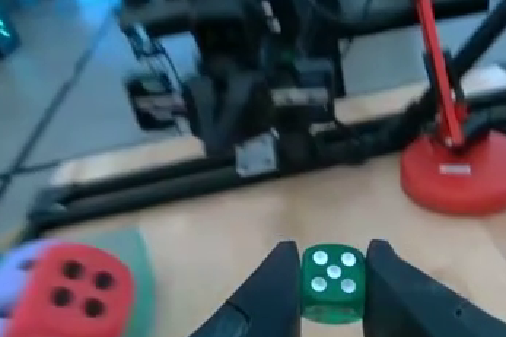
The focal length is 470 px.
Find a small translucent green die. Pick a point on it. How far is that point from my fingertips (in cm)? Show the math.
Where the fingertips would meet: pixel (330, 259), depth ≈ 11.0 cm
Small translucent green die: pixel (330, 279), depth ≈ 9.7 cm
Forward = object depth - fingertip depth = 9.7 - 11.0 = -1.3 cm
Right of the fingertips ≈ -0.1 cm
Down from the fingertips ≈ 0.2 cm
Straight-line distance = sqrt(forward^2 + right^2 + down^2) = sqrt((-1.3)^2 + (-0.1)^2 + 0.2^2) = 1.3 cm
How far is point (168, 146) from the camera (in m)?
0.723
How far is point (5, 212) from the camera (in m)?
2.134
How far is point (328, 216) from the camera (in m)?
0.550
